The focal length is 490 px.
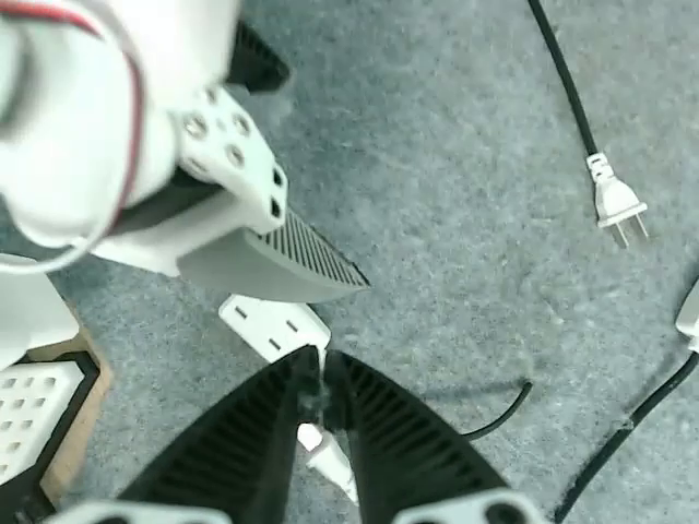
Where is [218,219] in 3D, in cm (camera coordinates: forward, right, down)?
(11.6, -3.3, -1.0)

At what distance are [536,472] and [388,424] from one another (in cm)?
19.3

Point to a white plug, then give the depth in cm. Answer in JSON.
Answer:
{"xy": [326, 448], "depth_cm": 23.7}

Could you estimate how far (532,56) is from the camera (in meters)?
0.272

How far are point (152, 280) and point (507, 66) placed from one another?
218 millimetres

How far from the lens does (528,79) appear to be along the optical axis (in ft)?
0.887

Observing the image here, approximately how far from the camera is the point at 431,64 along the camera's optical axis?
26.5cm

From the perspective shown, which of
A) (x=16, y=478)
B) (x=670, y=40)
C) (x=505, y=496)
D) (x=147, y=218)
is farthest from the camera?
(x=670, y=40)

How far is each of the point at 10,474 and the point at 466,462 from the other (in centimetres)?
22.3

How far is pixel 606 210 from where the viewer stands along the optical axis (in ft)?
0.883

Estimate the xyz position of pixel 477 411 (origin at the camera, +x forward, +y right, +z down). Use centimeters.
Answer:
(25.5, 6.0, 7.7)

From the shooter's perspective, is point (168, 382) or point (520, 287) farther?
point (520, 287)

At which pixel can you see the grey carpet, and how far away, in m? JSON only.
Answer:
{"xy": [459, 274], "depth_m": 0.259}

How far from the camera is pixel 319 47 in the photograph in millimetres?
259

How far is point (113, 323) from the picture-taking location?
24.0 cm

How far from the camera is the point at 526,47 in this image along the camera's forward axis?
27.2 cm

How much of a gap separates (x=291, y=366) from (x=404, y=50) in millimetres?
206

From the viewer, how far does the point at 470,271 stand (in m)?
0.259

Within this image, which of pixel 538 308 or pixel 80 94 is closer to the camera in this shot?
pixel 80 94
